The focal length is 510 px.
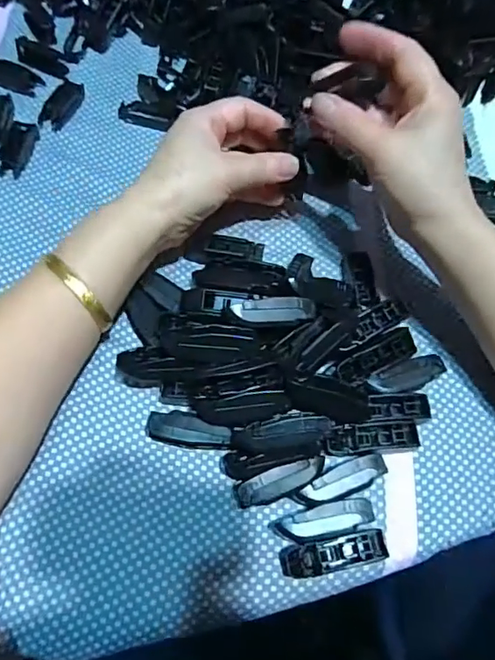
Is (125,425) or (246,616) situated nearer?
(246,616)

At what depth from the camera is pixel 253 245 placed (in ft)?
1.179

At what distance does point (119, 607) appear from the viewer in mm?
268

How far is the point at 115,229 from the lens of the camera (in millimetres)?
292

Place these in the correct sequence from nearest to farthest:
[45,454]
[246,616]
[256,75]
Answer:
[246,616]
[45,454]
[256,75]

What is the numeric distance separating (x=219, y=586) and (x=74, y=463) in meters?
0.109

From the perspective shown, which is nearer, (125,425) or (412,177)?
(412,177)

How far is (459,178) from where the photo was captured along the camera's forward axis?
0.931ft

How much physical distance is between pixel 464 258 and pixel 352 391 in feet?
0.323

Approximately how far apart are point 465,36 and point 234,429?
1.308 ft

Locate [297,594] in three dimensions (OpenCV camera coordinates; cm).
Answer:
(2.8, 14.8, 27.8)

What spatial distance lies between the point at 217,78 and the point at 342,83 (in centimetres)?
14.8

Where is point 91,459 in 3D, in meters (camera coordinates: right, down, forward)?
(-0.093, 0.078, 0.301)

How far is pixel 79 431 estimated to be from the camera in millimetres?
307

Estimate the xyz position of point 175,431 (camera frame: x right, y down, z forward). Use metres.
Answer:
(-0.043, 0.061, 0.301)

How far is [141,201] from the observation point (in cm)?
29.8

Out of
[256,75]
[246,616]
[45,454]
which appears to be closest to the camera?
[246,616]

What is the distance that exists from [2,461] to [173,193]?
0.174 meters

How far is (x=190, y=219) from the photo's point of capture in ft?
1.025

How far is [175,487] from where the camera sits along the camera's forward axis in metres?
0.296

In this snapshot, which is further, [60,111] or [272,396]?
[60,111]

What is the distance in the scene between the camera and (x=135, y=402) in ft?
1.045

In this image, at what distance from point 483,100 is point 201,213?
1.040 ft
